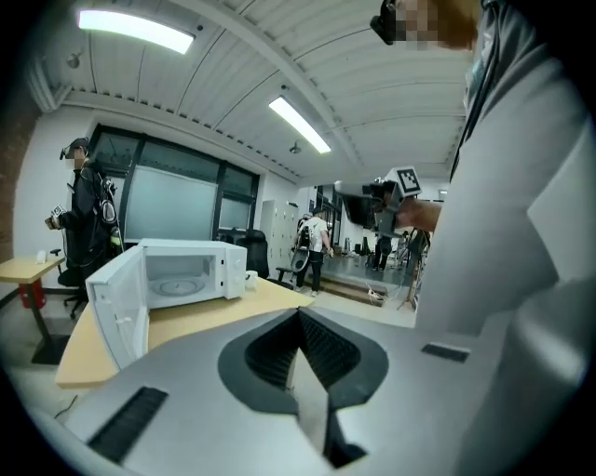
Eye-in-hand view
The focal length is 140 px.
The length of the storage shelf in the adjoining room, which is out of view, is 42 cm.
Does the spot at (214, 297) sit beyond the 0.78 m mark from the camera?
no
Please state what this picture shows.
The picture shows a wide-angle view from a gripper in an indoor workspace, with an open white microwave on a wooden table and several people nearby.
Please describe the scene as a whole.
A grey gripper with dark jaws occupies the foreground of a wide-angle indoor view, and a white microwave with its door open stands on a light wooden table beyond it. A person in grey clothing is close by on the right, while other people stand on the left and in the background. The room has white walls, dark-framed windows and bright ceiling lights.
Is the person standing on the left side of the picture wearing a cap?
Yes, that person is wearing a dark cap.
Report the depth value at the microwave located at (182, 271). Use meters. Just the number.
0.65
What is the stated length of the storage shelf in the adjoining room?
42 cm
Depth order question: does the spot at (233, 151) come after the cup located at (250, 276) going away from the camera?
yes
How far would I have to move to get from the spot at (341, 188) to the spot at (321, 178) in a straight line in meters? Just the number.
3.94
